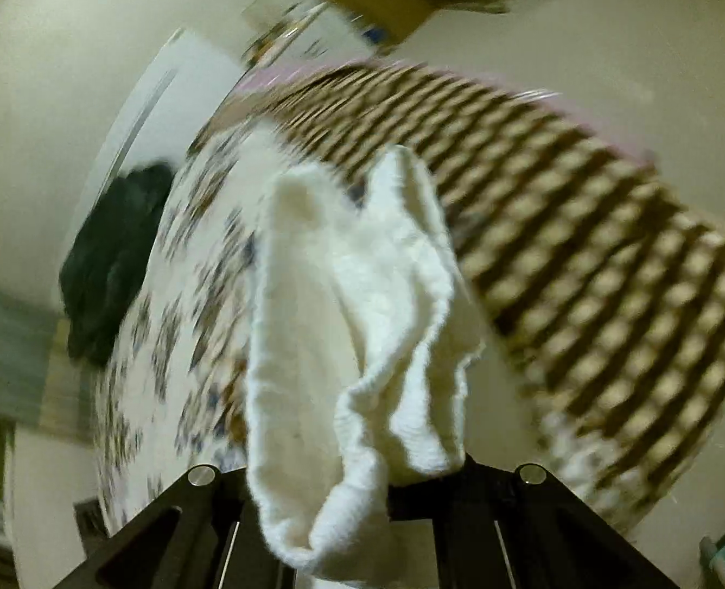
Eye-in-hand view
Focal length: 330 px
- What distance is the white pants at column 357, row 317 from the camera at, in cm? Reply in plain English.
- From the viewpoint of this photo, the white pants at column 357, row 317 is 10 cm away.
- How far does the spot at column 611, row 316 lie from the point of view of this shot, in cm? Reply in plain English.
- Relative to the camera, the spot at column 611, row 316 sits at a depth of 10 cm.
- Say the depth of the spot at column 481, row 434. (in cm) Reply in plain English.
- The distance between the lens and the spot at column 481, row 434 is 11 cm.
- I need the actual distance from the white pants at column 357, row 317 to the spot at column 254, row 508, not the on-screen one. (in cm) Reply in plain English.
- Taking depth into account, the white pants at column 357, row 317 and the spot at column 254, row 508 are 6 cm apart.
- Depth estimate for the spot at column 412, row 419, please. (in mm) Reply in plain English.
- The spot at column 412, row 419 appears at a camera distance of 74 mm.
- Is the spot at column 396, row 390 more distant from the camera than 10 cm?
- Nope
